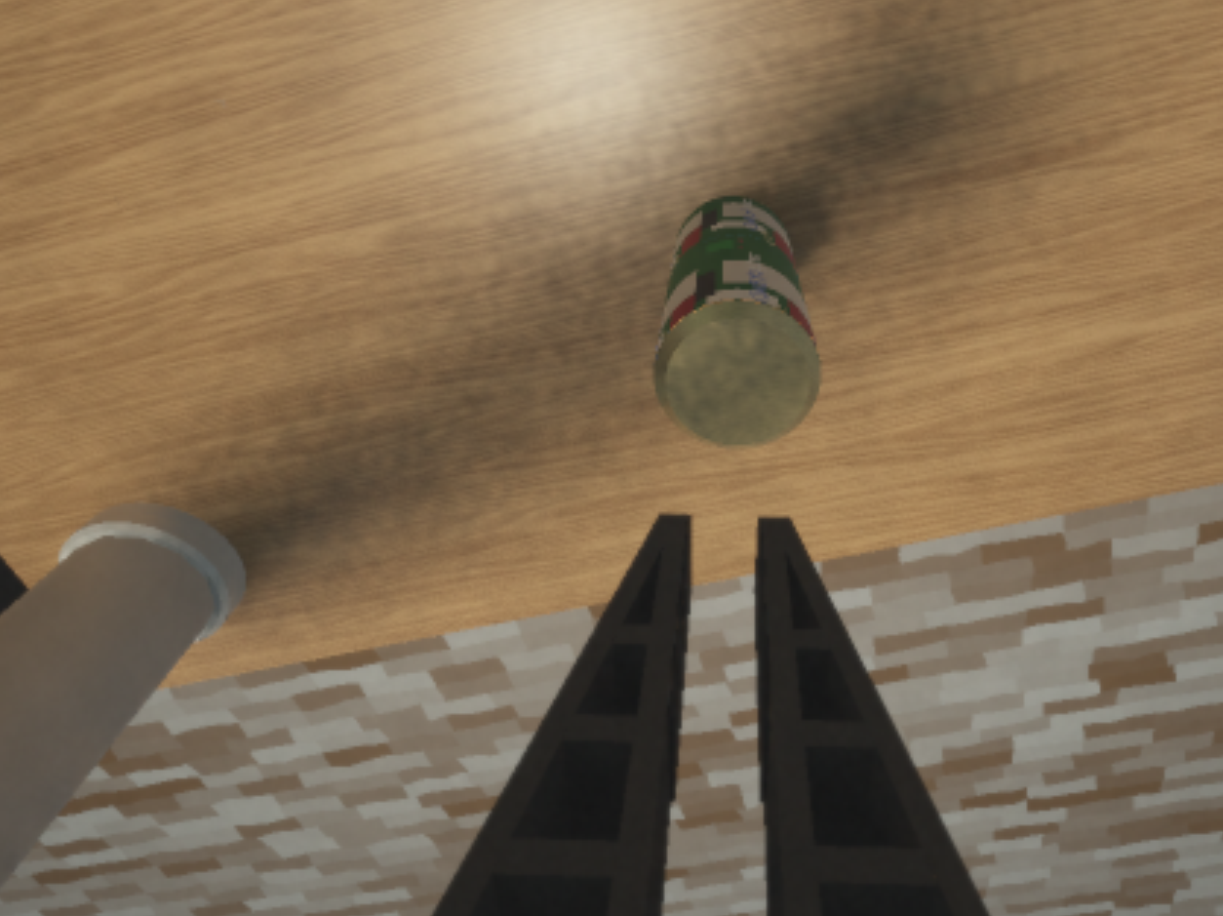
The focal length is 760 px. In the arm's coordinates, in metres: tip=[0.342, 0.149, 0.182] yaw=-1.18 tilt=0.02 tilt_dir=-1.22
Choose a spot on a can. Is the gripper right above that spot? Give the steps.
Can: at (735, 329)
Going straight down, the gripper lands at: (722, 192)
Offset right in the image ≈ 0.004 m
Offset up in the image ≈ -0.008 m
Image right, in the arm's axes = (cos(yaw), sin(yaw)) = (cos(-1.18), sin(-1.18)) = (0.381, -0.925)
Image up, in the arm's axes = (-sin(yaw), cos(yaw)) = (0.925, 0.381)
Move = offset right × image right + offset up × image up = 0.004 × (0.381, -0.925) + (-0.008) × (0.925, 0.381) = (-0.006, -0.007) m
New position = tip + move = (0.342, 0.149) + (-0.006, -0.007) = (0.336, 0.142) m
Length of the move = √((-0.006)² + (-0.007)²) = 0.009 m
Lined up (within 0.02 m)? 0.009 < 0.02, so yes
